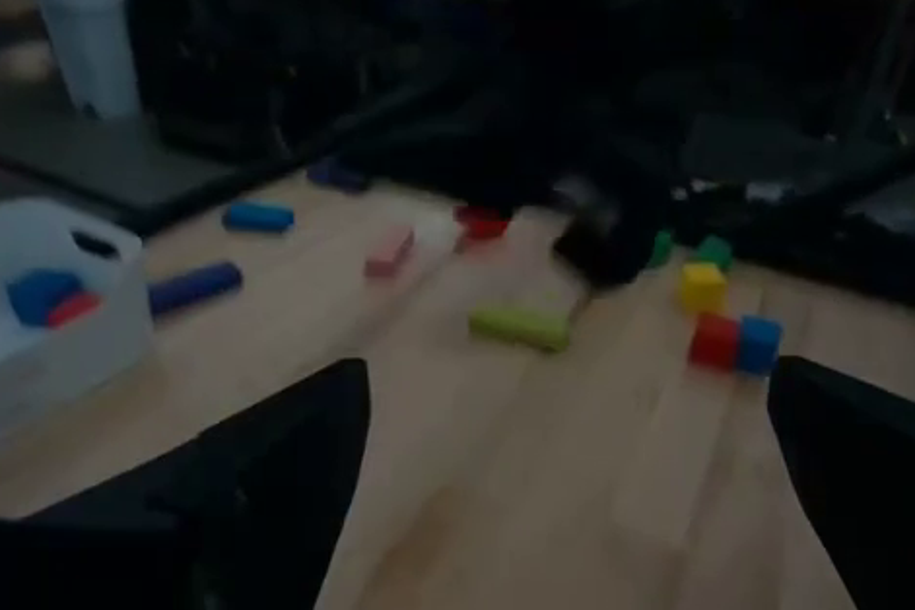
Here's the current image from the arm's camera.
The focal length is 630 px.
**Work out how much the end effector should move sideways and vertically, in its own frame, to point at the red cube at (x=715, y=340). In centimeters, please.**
right: 13.7; down: 14.8

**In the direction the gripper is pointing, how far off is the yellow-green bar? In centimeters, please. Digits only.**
35.1

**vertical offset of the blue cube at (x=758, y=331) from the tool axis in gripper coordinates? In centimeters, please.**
down: 14.1

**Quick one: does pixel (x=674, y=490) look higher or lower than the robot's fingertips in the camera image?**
lower

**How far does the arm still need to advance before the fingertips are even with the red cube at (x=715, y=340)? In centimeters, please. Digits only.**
33.4

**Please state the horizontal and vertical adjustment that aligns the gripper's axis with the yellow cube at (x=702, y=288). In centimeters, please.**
right: 14.4; down: 13.2

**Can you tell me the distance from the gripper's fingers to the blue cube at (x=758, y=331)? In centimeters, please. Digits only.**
40.2

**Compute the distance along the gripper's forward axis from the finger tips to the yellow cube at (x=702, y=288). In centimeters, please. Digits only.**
40.4

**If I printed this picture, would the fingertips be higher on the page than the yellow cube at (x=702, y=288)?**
no

